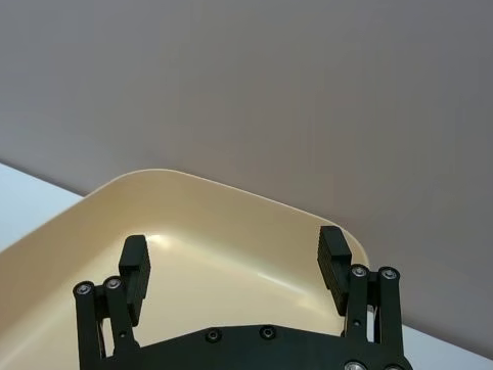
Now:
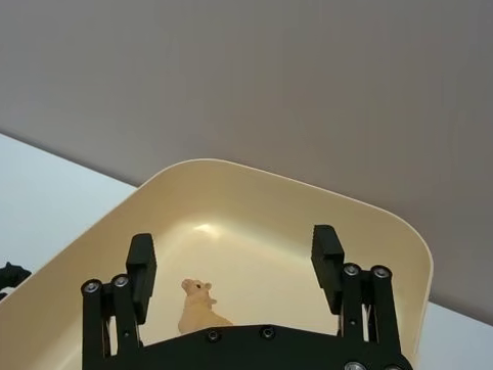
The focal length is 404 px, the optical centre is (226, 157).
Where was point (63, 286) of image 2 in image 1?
[9, 284]
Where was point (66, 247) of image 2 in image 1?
[17, 244]
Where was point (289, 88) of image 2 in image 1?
[251, 104]
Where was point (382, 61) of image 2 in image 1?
[335, 83]
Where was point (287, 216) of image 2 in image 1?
[241, 229]
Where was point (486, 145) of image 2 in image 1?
[422, 164]
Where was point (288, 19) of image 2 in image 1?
[254, 40]
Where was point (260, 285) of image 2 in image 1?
[210, 296]
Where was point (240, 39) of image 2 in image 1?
[208, 55]
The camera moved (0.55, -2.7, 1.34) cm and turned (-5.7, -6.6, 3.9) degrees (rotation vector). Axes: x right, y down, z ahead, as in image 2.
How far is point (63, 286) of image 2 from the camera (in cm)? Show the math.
Same point in image 1: (9, 284)
Lens distortion: small
Without the rotation = (9, 284) rotated by (5.7, 6.6, -3.9) degrees = (77, 248)
Disparity in y = 248 - 286 = -38 px
Pixels from centre = 248 - 157 = 91 px
Depth = (focal length * move down - pixels from centre * move ahead) / disparity = (404 * (-2.7) - 91 * 1.34) / (-38) = (-1090.8 - 121.94) / (-38) = -1212.74 / (-38) = 31.9 cm
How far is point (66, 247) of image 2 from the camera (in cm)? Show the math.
Same point in image 1: (17, 244)
Lens distortion: small
Without the rotation = (17, 244) rotated by (5.7, 6.6, -3.9) degrees = (80, 211)
Disparity in y = 211 - 247 = -36 px
Pixels from centre = 211 - 157 = 54 px
Depth = (focal length * move down - pixels from centre * move ahead) / disparity = (404 * (-2.7) - 54 * 1.34) / (-36) = (-1090.8 - 72.36) / (-36) = -1163.16 / (-36) = 32.3 cm
